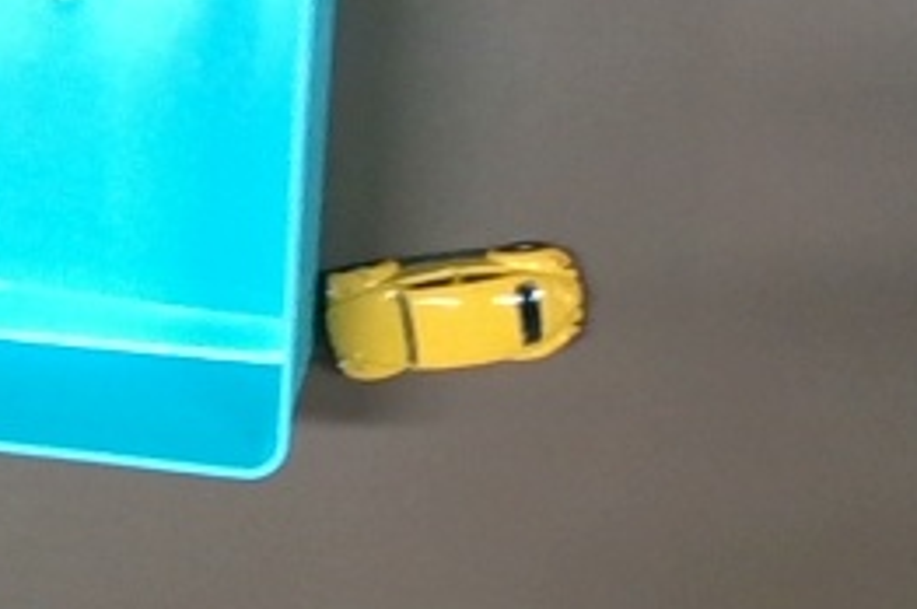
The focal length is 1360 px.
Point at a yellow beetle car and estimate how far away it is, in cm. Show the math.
Pixel: (463, 306)
Edges: (448, 252), (463, 367)
Span in pixels = sqrt((463 - 448)^2 + (367 - 252)^2) = 116 px
Actual span ≈ 4.8 cm
Distance from the camera = focal length * actual span / span in pixels = 1360 * 4.8 / 116 = 56.3 cm
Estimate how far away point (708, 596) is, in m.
0.607
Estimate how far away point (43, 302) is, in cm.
58.9
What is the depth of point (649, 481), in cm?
59.8
